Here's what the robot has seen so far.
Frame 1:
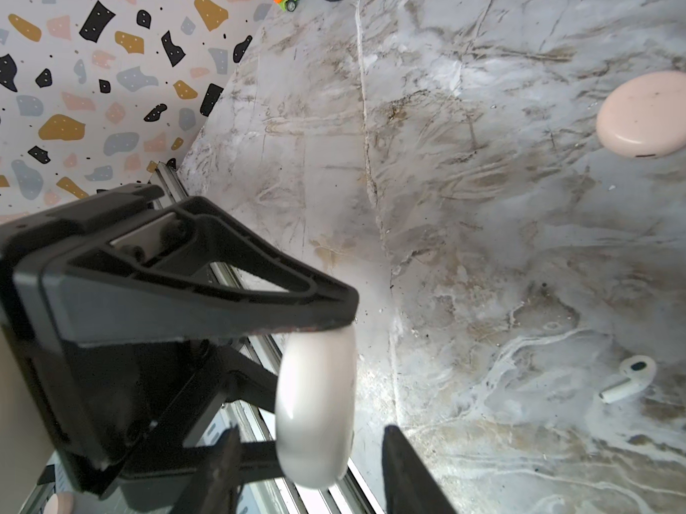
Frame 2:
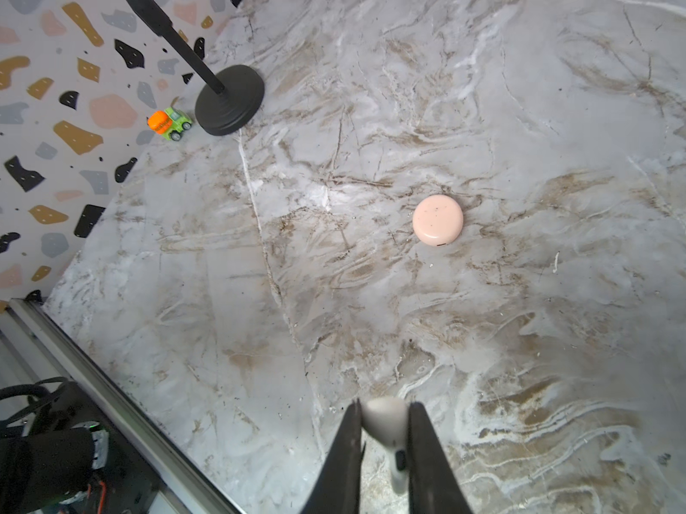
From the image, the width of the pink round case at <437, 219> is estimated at 49 mm.
